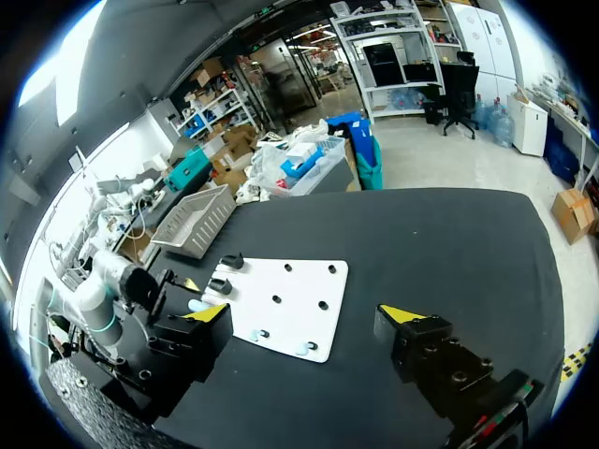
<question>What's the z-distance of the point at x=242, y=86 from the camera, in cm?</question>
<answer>about 252.8 cm</answer>
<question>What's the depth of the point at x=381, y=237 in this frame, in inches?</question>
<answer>about 12.5 in</answer>
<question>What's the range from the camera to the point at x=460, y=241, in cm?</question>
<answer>about 24.3 cm</answer>
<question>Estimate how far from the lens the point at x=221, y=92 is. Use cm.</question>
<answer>about 266.9 cm</answer>
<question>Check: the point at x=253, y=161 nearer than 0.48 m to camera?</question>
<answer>no</answer>
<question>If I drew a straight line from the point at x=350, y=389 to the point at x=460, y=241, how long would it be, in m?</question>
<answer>about 0.270 m</answer>
